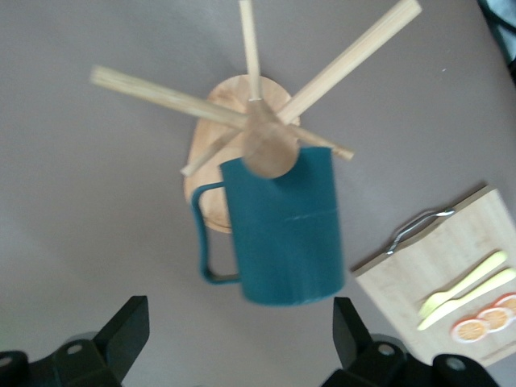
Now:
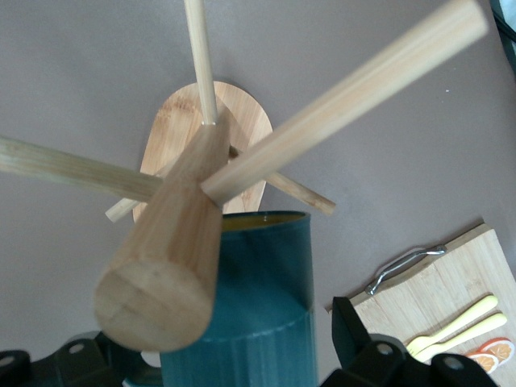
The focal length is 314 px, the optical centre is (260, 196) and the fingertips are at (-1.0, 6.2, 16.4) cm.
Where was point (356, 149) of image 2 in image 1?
[369, 124]
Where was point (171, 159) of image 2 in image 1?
[214, 139]
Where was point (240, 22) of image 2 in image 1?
[268, 26]
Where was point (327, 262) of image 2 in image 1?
[349, 227]
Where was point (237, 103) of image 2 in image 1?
[268, 91]
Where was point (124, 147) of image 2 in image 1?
[176, 134]
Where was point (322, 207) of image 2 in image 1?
[344, 155]
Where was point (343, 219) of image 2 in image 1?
[361, 187]
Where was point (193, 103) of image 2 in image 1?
[233, 93]
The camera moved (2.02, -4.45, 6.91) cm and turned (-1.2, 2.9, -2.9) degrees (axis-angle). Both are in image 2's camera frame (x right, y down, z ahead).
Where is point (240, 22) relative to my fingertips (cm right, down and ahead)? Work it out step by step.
In image 1: (268, 26)
Lens distortion: small
With the camera's turn undone = (268, 26) rotated by (1.2, -2.9, 2.9) degrees = (261, 18)
Disparity in x = 261 - 240 = 21 px
Pixels from centre = 261 - 260 = 1 px
Depth = (focal length * move right - pixels from centre * move ahead) / disparity = (314 * 2.02 - 1 * 6.91) / 21 = (634.28 - 6.91) / 21 = 627.37 / 21 = 29.9 cm
Right of the camera = (x - centre x) * depth / focal length = (240 - 260) * 29.9 / 314 = -1.9 cm
Down from the camera = (y - centre y) * depth / focal length = (22 - 196) * 29.9 / 314 = -16.6 cm
From the fingertips = (right, down, depth) - fingertips = (-1.9, -16.6, 29.9) - (-1.0, 6.2, 16.4) = (-0.9, -22.8, 13.5) cm
Is that point where the fingertips would close? no
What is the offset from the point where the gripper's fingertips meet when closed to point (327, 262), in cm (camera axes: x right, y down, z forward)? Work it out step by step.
In image 1: (349, 227)
Lens distortion: small
With the camera's turn undone = (349, 227) rotated by (1.2, -2.9, 2.9) degrees = (330, 224)
Disparity in y = 224 - 262 = -38 px
Pixels from centre = 224 - 196 = 28 px
Depth = (focal length * move down - pixels from centre * move ahead) / disparity = (314 * (-4.45) - 28 * 6.91) / (-38) = (-1397.3 - 193.48) / (-38) = -1590.78 / (-38) = 41.9 cm
Right of the camera = (x - centre x) * depth / focal length = (327 - 260) * 41.9 / 314 = 8.9 cm
Down from the camera = (y - centre y) * depth / focal length = (262 - 196) * 41.9 / 314 = 8.8 cm
From the fingertips = (right, down, depth) - fingertips = (8.9, 8.8, 41.9) - (-1.0, 6.2, 16.4) = (9.9, 2.6, 25.5) cm
Is that point where the fingertips would close? no
